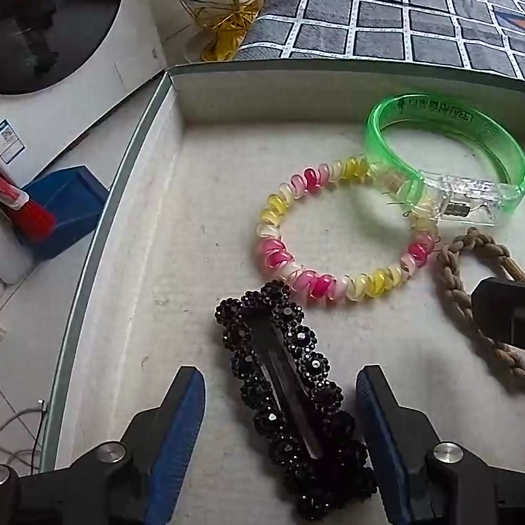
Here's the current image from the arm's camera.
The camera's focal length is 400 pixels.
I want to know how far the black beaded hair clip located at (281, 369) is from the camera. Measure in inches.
5.0
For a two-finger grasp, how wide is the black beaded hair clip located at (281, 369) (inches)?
1.1
